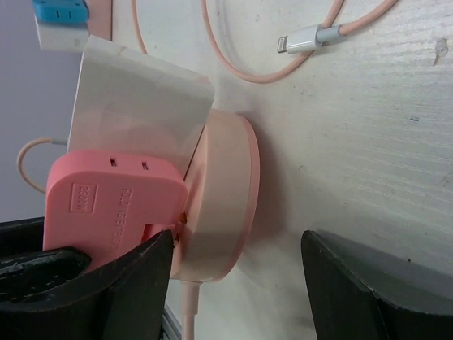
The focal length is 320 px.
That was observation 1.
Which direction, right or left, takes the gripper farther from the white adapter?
right
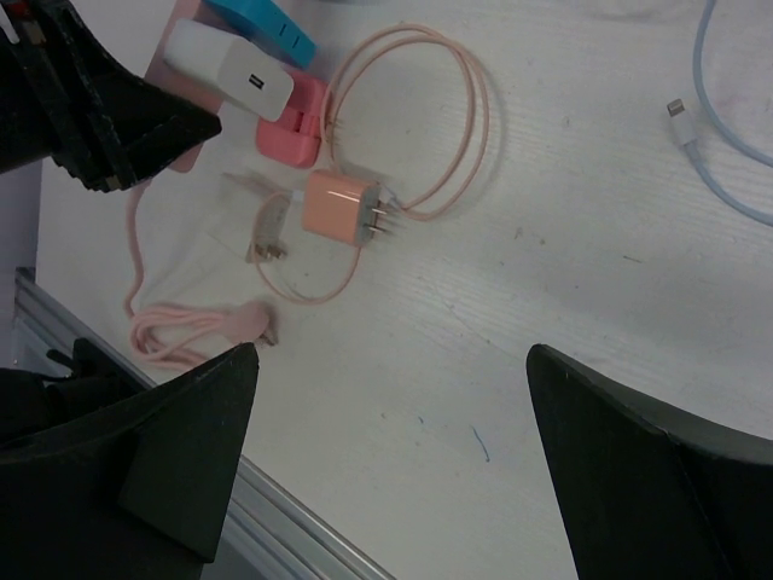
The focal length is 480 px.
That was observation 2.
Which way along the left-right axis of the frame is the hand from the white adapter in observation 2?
right
